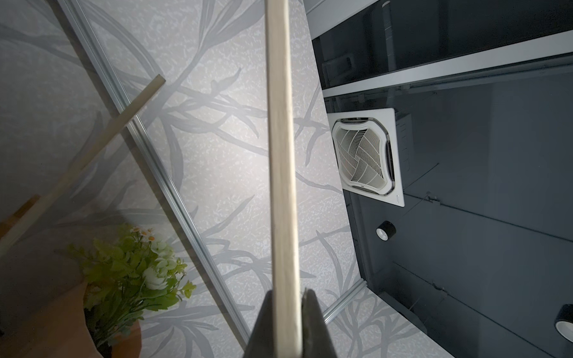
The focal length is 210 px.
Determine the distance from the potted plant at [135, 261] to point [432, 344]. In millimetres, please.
Estimated: 994 mm.
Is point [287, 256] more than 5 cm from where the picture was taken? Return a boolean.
true
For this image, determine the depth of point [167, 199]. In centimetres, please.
Estimated at 54.9 cm.
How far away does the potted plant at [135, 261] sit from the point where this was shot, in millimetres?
429 mm.
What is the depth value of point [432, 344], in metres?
Its depth is about 0.773 m.
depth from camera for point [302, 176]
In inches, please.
Maybe 30.7 in.
